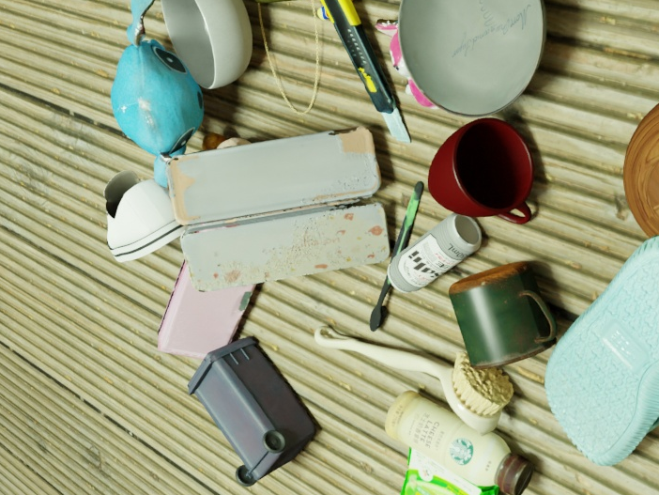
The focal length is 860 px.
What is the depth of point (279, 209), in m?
0.868
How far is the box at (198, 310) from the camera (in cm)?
110.8
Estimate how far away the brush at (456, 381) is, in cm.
93.5
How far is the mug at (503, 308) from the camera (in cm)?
80.0
